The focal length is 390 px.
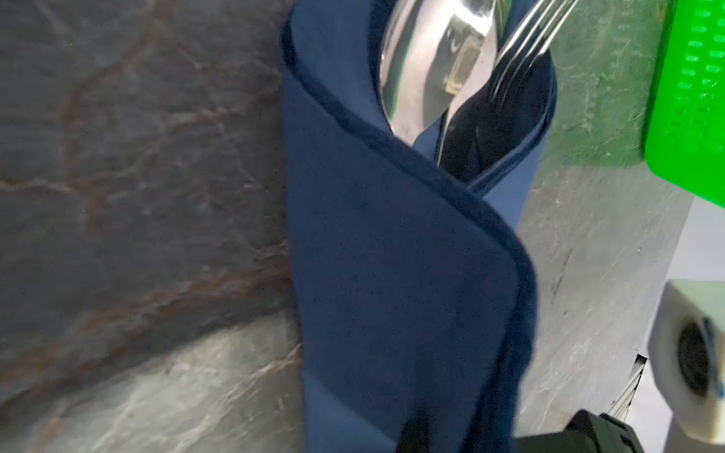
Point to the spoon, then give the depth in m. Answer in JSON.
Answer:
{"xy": [439, 38], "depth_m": 0.097}

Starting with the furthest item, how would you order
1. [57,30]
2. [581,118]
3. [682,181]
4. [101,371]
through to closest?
[682,181] → [581,118] → [101,371] → [57,30]

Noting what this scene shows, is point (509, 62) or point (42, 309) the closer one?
point (42, 309)

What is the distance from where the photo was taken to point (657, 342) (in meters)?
0.107

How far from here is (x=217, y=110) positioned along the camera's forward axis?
85 millimetres

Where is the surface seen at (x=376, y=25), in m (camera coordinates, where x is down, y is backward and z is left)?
(-0.045, -0.095, -0.004)

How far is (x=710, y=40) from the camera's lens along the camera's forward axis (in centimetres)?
18.5

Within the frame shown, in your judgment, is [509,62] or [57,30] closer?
[57,30]

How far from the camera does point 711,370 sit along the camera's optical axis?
0.082m

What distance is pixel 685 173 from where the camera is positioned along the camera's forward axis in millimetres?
219

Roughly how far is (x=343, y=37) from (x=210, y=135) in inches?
1.40

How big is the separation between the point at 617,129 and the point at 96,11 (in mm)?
239

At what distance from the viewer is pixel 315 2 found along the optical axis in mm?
86

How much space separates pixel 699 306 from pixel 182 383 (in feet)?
0.424

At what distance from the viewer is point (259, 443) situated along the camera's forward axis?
0.122 metres

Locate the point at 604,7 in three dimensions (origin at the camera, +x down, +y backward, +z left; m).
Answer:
(-0.093, -0.160, -0.109)

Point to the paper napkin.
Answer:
[403,268]

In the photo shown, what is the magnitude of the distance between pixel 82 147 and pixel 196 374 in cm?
5.4

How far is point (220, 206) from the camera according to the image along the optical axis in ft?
0.303
